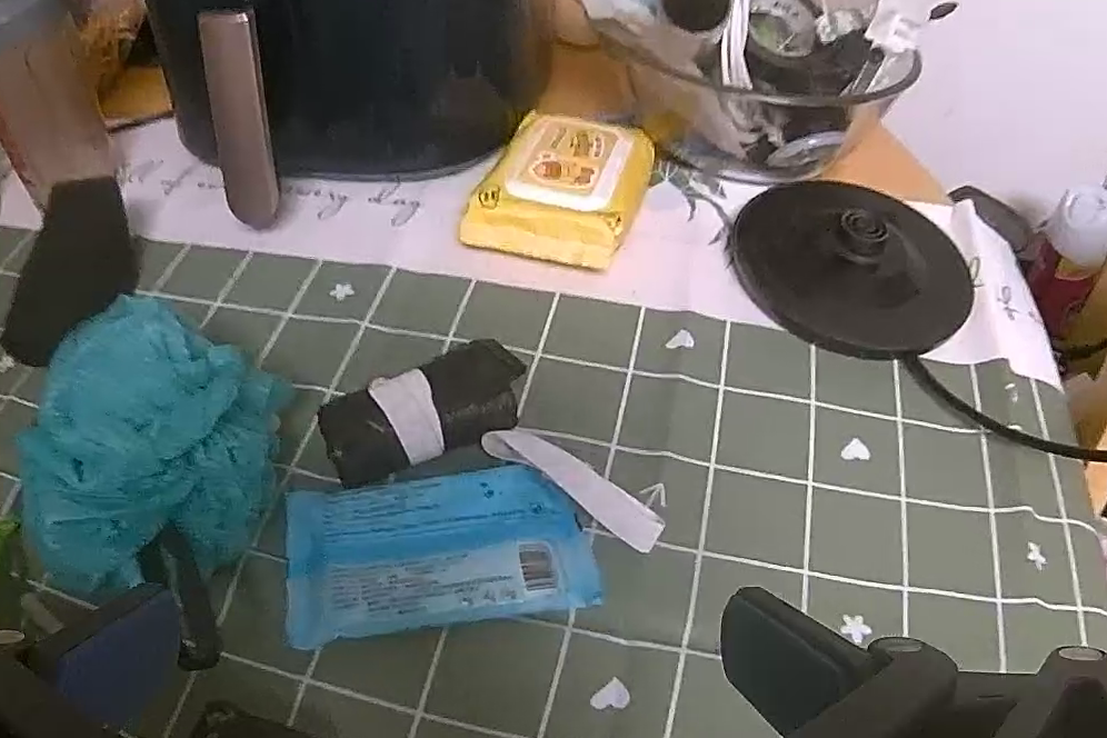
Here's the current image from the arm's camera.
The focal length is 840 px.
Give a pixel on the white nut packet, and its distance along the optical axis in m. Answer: Not visible
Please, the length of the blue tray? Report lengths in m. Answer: Not in view
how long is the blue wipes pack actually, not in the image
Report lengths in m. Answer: 0.13 m
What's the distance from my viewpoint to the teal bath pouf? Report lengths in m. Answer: 0.31 m
